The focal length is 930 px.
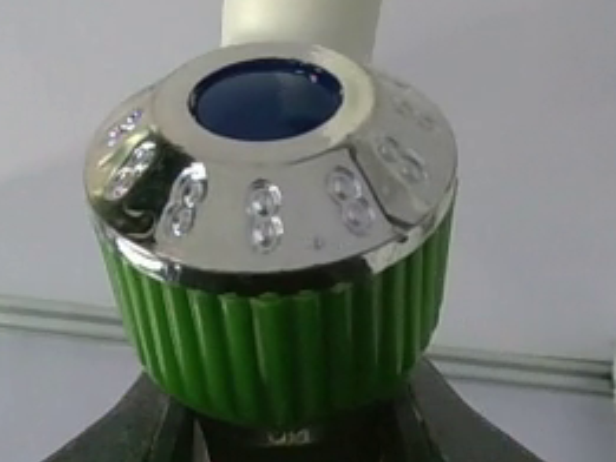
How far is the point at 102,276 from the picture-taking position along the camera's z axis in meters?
0.91

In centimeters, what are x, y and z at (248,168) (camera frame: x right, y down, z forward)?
(-0.6, -0.7, 9.8)

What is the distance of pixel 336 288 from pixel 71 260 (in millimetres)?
819

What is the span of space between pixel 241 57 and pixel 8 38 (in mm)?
552

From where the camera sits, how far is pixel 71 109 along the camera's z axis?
68.4 centimetres

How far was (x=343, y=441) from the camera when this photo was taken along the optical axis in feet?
0.38

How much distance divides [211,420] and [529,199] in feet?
2.16

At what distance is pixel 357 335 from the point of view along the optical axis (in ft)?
0.33

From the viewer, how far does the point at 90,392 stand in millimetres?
957

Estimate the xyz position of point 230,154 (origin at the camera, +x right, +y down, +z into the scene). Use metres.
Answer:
(-0.008, -0.008, 0.100)

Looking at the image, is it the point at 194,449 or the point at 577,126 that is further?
the point at 577,126

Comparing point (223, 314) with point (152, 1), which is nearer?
point (223, 314)

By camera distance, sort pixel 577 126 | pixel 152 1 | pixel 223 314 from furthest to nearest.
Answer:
pixel 577 126 > pixel 152 1 > pixel 223 314

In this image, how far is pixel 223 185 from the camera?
3.86 inches

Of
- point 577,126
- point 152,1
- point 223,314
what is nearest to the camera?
point 223,314

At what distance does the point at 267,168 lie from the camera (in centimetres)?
9.8

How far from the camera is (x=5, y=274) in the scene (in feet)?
3.01

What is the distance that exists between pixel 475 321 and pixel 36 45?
518mm

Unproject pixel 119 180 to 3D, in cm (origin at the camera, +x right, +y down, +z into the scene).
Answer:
(-2.1, -0.6, 10.4)

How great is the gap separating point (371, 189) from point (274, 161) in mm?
11

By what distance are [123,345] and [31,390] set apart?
0.10m

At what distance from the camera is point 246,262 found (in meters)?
0.09
